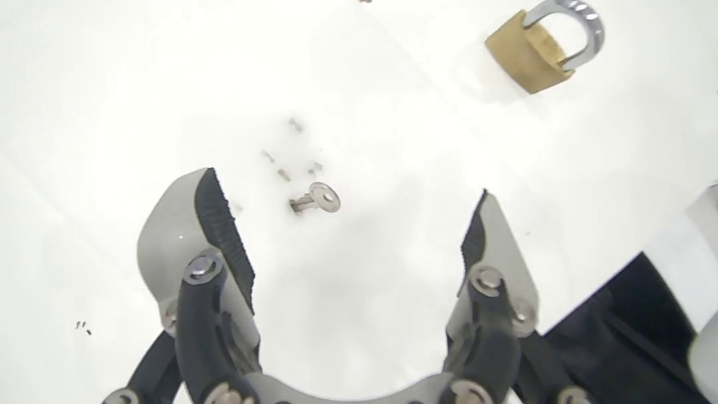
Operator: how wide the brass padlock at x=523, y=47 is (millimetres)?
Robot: 41 millimetres.
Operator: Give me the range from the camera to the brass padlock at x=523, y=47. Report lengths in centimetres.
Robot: 17.0 centimetres.
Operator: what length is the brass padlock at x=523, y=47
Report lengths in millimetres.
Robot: 57 millimetres.
